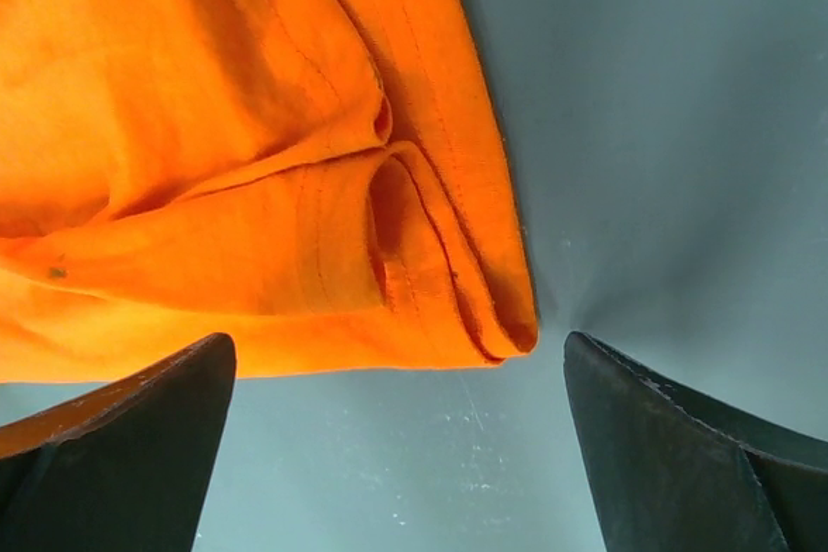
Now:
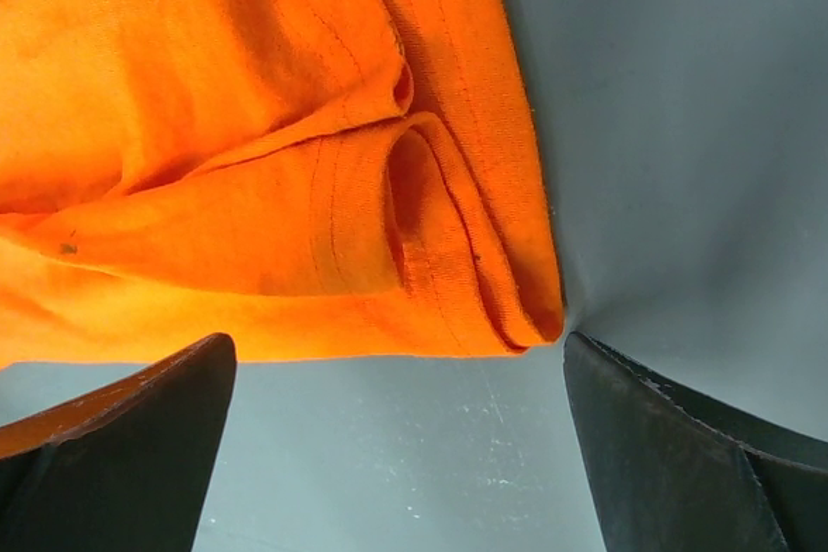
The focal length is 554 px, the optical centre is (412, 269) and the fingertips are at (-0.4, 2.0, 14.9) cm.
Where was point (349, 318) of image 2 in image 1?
[334, 335]
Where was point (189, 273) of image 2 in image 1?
[177, 295]
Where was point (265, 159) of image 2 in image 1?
[251, 186]
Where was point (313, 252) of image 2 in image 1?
[299, 274]
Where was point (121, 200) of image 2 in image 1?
[109, 225]
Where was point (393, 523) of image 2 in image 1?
[380, 530]
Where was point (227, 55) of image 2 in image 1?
[213, 88]
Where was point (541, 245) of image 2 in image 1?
[514, 263]
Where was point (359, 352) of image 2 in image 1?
[343, 366]
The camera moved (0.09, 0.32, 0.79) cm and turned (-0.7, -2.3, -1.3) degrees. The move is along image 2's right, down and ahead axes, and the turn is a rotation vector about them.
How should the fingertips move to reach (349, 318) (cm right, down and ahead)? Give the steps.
Same point in image 1: (334, 335)
Lens distortion: small
With the camera's turn undone = (334, 335) rotated by (0.7, 2.3, 1.3) degrees = (355, 326)
Parallax in y = 326 - 318 = 8 px, too small to triangulate
Estimated depth: about 16.5 cm
Right of the camera = (x - centre x) * depth / focal length = (349 - 412) * 16.5 / 554 = -1.9 cm
Down from the camera = (y - centre y) * depth / focal length = (318 - 269) * 16.5 / 554 = 1.5 cm
From the fingertips = (right, down, depth) - fingertips = (-1.9, 1.5, 16.5) - (-0.4, 2.0, 14.9) = (-1.5, -0.5, 1.6) cm
Between the fingers? maybe
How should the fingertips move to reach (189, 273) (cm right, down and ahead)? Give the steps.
Same point in image 1: (177, 295)
Lens distortion: small
With the camera's turn undone = (177, 295) rotated by (0.7, 2.3, 1.3) degrees = (202, 283)
Parallax in x = 202 - 189 = 13 px
Pixels from centre = 202 - 412 = -210 px
Depth = (focal length * move right - pixels from centre * move ahead) / parallax = (554 * 0.09 - (-210) * 0.79) / 13 = (49.86 - (-165.9)) / 13 = 215.76 / 13 = 16.6 cm
Right of the camera = (x - centre x) * depth / focal length = (189 - 412) * 16.6 / 554 = -6.7 cm
Down from the camera = (y - centre y) * depth / focal length = (273 - 269) * 16.6 / 554 = 0.1 cm
From the fingertips = (right, down, depth) - fingertips = (-6.7, 0.1, 16.6) - (-0.4, 2.0, 14.9) = (-6.3, -1.9, 1.7) cm
Between the fingers? no
